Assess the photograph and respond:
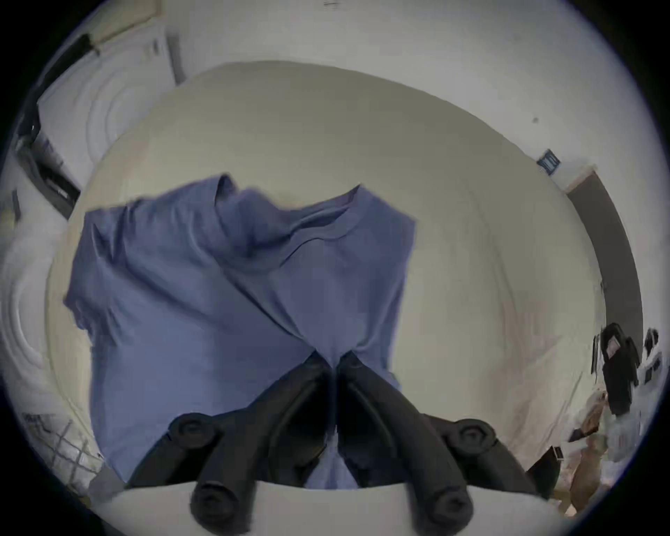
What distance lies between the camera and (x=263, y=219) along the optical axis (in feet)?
0.568

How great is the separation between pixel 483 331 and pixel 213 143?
44.9 cm

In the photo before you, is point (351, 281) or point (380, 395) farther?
point (351, 281)

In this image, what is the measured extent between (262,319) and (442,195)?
11.00 inches

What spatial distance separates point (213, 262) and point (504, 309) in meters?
0.355

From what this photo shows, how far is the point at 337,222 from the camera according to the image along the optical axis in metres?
0.188

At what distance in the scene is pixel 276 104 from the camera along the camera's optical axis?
278 mm

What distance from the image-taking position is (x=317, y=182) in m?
0.216

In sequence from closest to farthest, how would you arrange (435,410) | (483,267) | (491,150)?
(435,410) → (483,267) → (491,150)

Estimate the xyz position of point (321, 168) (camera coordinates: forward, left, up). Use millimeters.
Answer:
(226, 17, 124)

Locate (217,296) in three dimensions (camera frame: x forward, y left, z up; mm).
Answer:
(155, 105, -25)

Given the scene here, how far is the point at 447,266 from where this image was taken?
20.8 cm

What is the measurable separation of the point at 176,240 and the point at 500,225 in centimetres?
46.1

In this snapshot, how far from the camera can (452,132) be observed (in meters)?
0.357

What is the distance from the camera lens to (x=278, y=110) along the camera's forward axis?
0.269 metres

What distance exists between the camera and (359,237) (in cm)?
19.2

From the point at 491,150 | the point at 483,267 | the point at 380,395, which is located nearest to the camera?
the point at 380,395

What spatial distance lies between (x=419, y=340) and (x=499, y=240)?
226 mm

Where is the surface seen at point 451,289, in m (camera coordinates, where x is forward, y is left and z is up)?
(0.200, -0.131, -0.024)

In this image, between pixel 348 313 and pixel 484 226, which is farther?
pixel 484 226

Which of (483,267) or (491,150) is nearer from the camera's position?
(483,267)

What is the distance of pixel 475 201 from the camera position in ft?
0.865

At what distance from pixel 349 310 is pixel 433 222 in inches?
6.18
